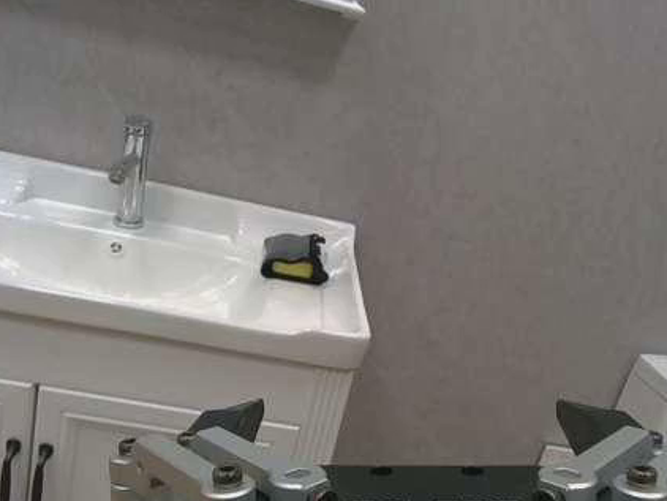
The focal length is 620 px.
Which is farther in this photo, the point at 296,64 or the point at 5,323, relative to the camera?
the point at 296,64

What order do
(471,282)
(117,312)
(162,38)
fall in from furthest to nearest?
(471,282), (162,38), (117,312)

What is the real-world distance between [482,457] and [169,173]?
847 millimetres

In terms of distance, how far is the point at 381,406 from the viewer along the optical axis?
1.243 metres

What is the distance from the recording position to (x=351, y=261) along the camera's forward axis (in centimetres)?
98.7

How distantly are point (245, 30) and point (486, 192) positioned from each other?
496 millimetres

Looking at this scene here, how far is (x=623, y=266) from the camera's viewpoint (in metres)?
1.149

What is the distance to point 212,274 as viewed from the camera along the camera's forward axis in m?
1.012

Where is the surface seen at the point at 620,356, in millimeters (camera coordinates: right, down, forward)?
(582, 215, 1203)

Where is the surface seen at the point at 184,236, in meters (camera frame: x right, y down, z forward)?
(-0.253, -0.024, 1.082)

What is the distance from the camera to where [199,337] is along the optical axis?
28.26 inches

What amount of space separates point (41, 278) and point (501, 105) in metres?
0.797

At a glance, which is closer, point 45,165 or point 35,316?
point 35,316

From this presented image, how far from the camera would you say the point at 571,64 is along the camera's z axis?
1.044m

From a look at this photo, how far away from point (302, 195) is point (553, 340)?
1.873 feet

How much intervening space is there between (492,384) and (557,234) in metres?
0.332

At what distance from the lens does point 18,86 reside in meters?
1.052

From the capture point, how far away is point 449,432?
125.9cm

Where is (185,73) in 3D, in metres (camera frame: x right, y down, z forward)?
(-0.243, -0.293, 1.054)

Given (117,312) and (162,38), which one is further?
(162,38)

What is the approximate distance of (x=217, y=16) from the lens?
3.367 ft

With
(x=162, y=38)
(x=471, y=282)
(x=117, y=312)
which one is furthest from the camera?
(x=471, y=282)

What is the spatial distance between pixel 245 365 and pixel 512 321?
0.632 metres
